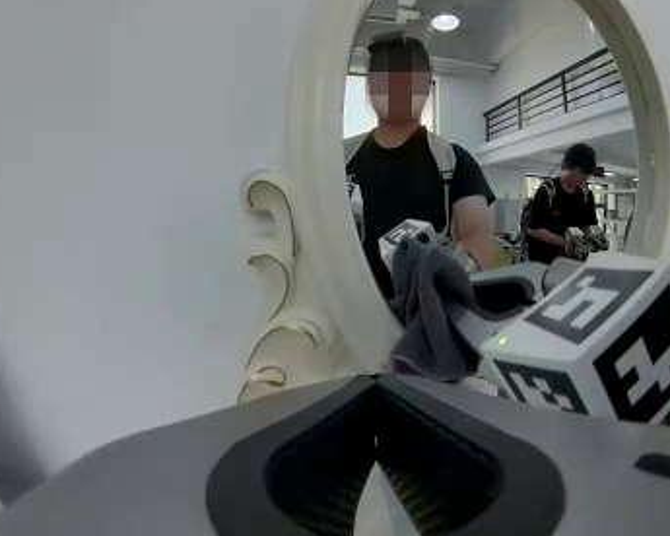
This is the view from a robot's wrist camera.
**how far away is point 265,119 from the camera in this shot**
23.2 cm

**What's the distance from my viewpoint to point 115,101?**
22.1 cm

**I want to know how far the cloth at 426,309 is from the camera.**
23.2 cm

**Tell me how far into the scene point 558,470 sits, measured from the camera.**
4.6 cm

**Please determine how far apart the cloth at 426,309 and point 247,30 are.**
29.2 cm

